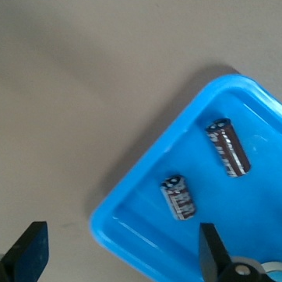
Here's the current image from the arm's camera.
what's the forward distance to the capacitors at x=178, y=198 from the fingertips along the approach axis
17.6 cm in the pointing direction.

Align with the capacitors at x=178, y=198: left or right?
Right, no doubt.

